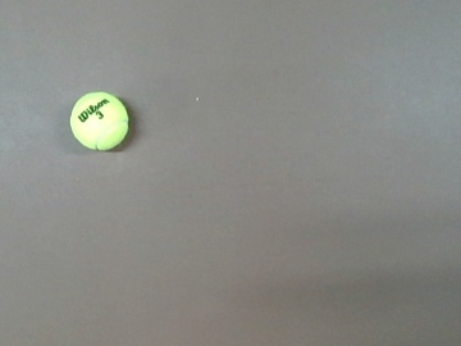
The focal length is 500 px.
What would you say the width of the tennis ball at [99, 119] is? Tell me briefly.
Close to 2.6 in.
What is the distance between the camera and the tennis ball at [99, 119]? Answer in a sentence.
I'd estimate 22.5 in.
